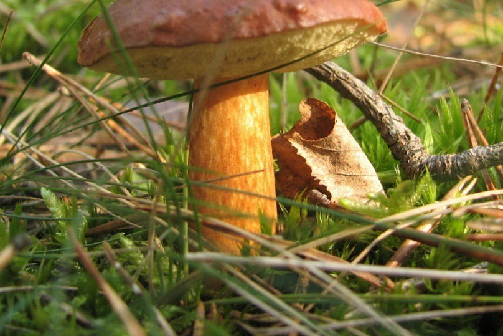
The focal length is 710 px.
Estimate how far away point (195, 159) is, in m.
0.20
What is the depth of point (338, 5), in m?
0.16
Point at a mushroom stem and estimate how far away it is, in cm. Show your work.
Pixel: (232, 158)
Endpoints: (232, 83), (233, 252)
Apparent size = √((233 − 232)² + (252 − 83)²) = 169 px
Physical size ≈ 4.5 cm
Distance from the camera = focal length × physical size ÷ apparent size = 710 × 4.5 ÷ 169 = 18.9 cm
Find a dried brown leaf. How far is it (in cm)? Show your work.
Pixel: (323, 158)
Endpoints: (289, 130), (369, 199)
Apparent size = √((369 − 289)² + (199 − 130)²) = 106 px
Physical size ≈ 3.0 cm
Distance from the camera = focal length × physical size ÷ apparent size = 710 × 3.0 ÷ 106 = 20.1 cm
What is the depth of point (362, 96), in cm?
21.0
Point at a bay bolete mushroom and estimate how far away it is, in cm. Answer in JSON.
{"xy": [227, 48], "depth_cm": 16.4}
